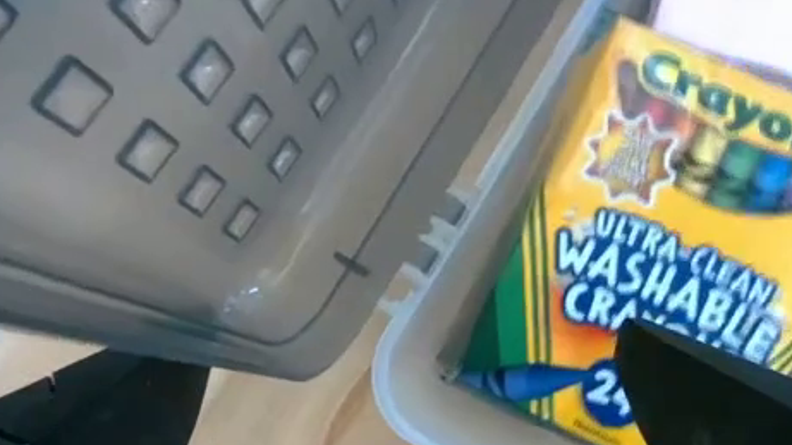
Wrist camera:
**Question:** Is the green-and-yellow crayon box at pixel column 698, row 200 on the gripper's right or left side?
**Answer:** Right

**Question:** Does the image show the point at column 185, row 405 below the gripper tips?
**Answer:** Yes

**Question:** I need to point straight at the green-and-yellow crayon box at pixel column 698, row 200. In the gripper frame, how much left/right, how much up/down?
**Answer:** 6.8 centimeters to the right; 2.1 centimeters up

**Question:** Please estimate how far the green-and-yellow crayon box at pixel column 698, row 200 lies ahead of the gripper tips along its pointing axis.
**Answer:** 3.0 centimeters

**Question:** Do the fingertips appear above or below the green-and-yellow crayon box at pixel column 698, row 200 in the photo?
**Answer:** Below

